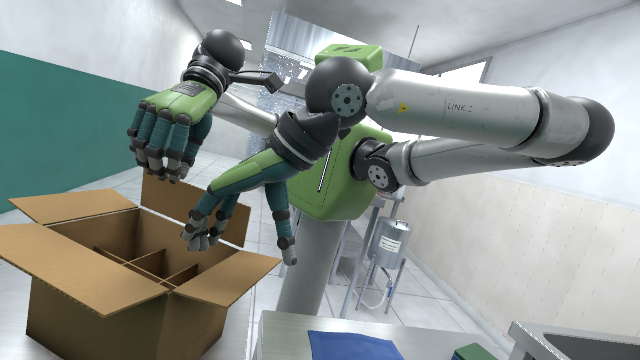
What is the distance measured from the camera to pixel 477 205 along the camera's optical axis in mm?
2788

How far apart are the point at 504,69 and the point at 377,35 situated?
1603mm

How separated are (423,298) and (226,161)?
5.712m

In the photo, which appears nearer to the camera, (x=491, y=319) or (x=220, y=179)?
(x=220, y=179)

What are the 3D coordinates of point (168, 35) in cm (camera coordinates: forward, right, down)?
(442.6, -247.5, -236.1)

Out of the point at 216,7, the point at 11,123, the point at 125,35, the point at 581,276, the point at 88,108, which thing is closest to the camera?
the point at 581,276

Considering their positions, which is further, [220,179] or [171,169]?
[171,169]

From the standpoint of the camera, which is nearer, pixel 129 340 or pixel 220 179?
pixel 220 179

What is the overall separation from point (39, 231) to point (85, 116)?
3.416m

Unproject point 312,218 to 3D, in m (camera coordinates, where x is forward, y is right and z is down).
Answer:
(0.851, -0.024, 0.121)

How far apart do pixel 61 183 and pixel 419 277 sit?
13.024 ft

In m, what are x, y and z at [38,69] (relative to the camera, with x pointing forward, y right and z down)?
(2.184, -2.270, -0.891)

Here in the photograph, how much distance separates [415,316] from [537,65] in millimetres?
2544

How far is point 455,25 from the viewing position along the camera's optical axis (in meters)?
2.853

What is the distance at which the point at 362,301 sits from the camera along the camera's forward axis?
7.558 feet

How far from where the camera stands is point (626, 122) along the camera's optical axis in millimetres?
1795

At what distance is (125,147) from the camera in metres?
3.881

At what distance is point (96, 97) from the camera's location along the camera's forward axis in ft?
9.786

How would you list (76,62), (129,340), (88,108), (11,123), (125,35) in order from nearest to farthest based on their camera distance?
(129,340), (11,123), (76,62), (88,108), (125,35)

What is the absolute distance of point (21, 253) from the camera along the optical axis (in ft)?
0.897

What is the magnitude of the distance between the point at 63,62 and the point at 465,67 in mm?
4308

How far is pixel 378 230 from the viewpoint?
2142 mm

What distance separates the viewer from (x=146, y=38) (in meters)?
3.757
